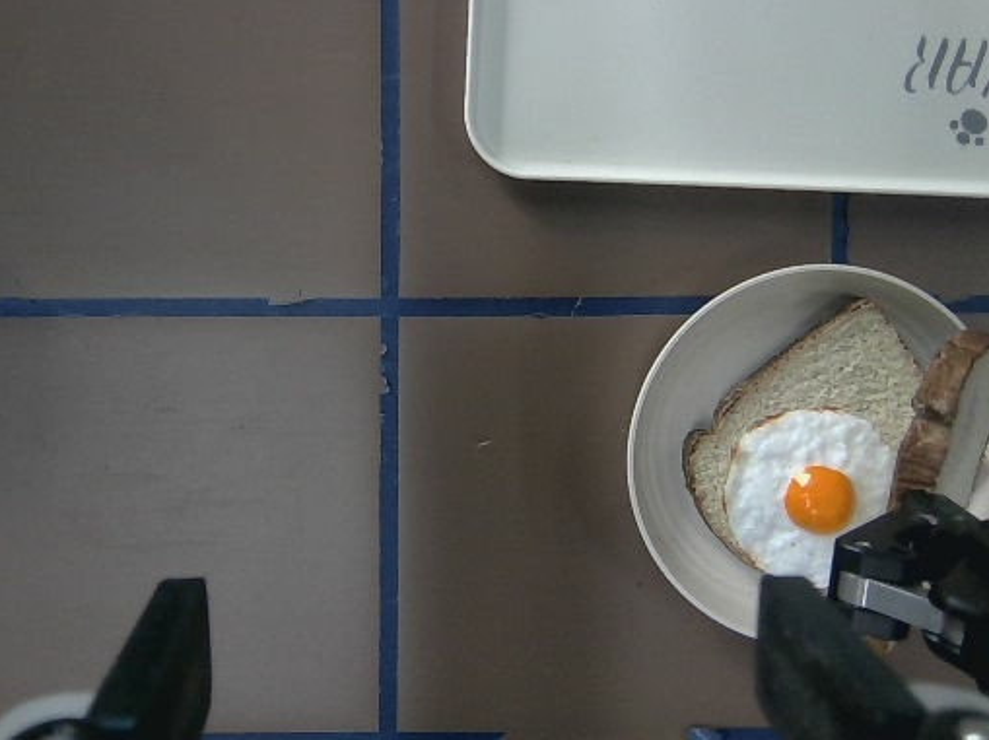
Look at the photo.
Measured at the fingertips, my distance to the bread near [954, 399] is 28.9 cm.
